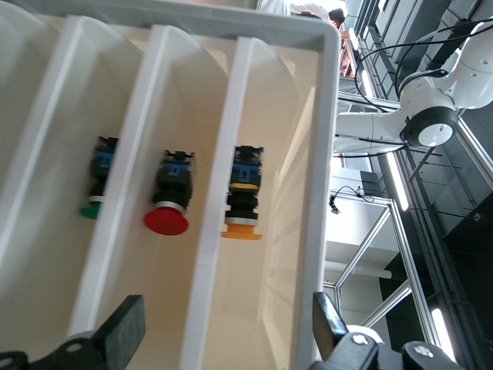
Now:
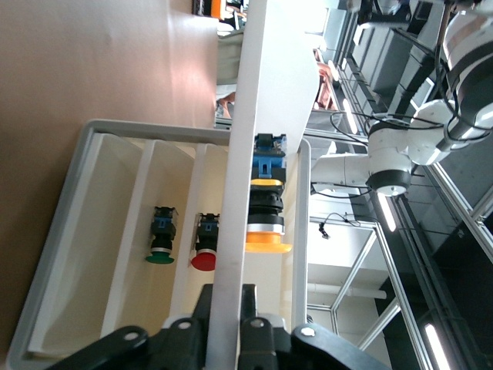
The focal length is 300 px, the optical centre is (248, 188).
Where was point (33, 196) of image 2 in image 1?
out of view
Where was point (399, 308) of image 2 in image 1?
[410, 290]
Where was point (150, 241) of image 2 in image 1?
[88, 186]
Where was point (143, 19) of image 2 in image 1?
out of view
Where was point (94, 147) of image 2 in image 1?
out of view
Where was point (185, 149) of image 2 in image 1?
[139, 41]
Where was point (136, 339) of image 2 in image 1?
on the gripper
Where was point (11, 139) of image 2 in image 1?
out of view
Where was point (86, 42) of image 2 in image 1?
out of view
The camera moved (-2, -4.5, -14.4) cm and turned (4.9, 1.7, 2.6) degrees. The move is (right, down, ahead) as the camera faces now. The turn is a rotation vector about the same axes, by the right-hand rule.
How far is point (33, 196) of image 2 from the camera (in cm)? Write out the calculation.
Match in image 1: out of view, so can't triangulate
Depth ≈ 30.7 cm
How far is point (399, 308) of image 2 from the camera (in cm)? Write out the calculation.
Match in image 1: (410, 290)
Lens distortion: small
Without the rotation = (410, 290) rotated by (-4.9, -1.7, -2.6) degrees = (409, 310)
Parallax in x = 409 − 399 = 10 px
Pixels from centre = 409 − 248 = 161 px
Depth = (focal length × move right − pixels from centre × move ahead) ÷ parallax = (300 × (-2) − 161 × (-14.4)) ÷ 10 = (-600 − (-2318.4)) ÷ 10 = 1718.4 ÷ 10 = 171.8 cm
